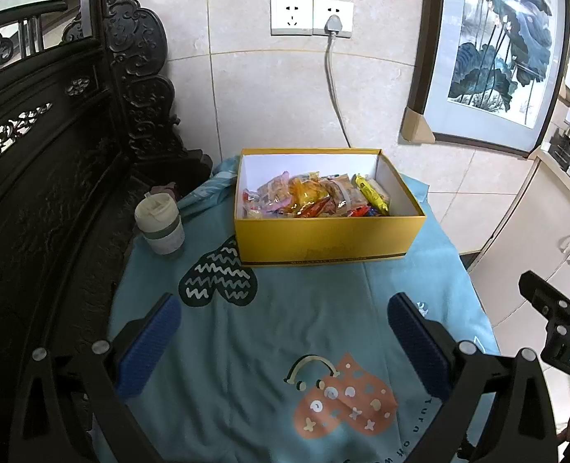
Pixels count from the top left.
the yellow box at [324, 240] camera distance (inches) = 16.3
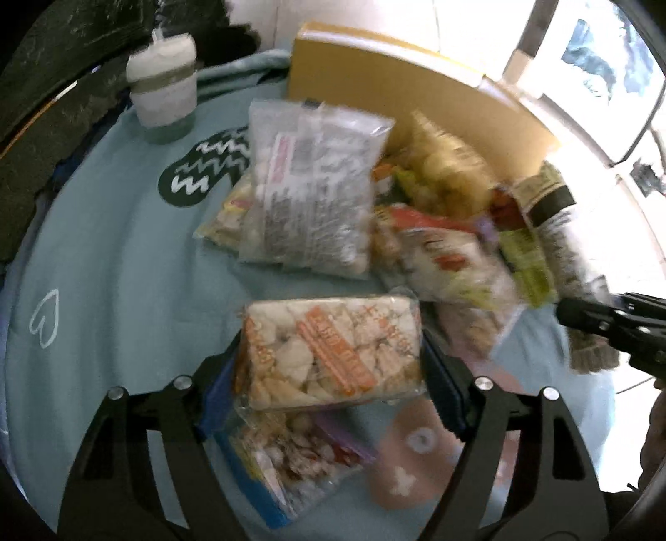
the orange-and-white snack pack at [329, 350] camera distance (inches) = 3.7
